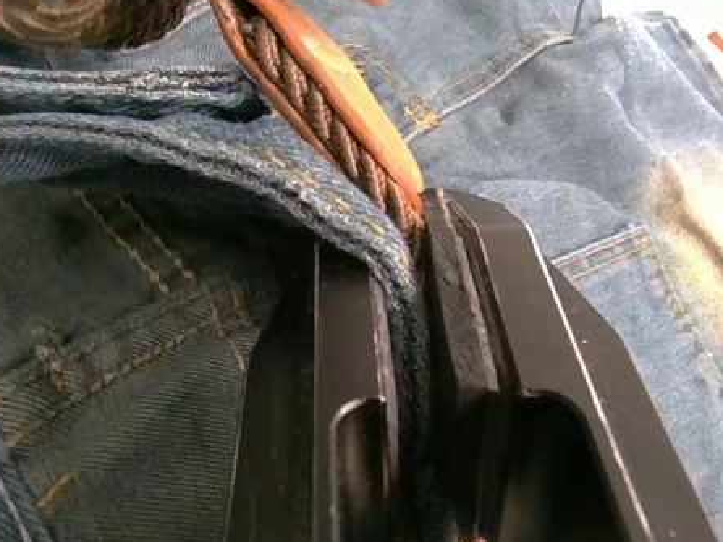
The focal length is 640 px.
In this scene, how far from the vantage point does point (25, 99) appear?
0.277 feet

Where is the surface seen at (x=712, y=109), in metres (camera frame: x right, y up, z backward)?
(0.216, 0.100, -0.390)

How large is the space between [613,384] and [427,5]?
235 mm

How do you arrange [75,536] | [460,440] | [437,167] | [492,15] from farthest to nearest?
[492,15]
[437,167]
[75,536]
[460,440]

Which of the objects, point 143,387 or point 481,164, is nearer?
point 143,387

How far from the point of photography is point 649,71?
0.322 metres

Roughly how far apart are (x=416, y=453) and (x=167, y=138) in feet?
0.149

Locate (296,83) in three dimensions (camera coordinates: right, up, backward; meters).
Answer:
(-0.008, 0.023, -0.077)

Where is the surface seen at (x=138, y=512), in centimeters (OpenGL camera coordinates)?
(-3.6, -3.9, -10.4)

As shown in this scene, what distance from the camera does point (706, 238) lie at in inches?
11.50

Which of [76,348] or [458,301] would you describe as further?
[76,348]

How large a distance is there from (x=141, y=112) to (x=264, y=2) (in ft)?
0.070

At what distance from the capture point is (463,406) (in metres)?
0.062

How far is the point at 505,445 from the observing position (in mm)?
63

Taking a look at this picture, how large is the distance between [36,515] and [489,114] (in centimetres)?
20.6

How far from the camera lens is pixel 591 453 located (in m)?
0.057

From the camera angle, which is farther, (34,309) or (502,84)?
(502,84)

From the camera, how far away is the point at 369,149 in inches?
3.03

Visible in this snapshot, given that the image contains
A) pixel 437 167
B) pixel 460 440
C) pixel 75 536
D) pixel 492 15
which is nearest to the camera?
pixel 460 440

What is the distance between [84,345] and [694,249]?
0.264 m

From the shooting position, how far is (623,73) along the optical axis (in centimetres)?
29.6

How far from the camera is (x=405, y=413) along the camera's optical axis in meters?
0.068

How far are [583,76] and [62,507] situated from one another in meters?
0.258
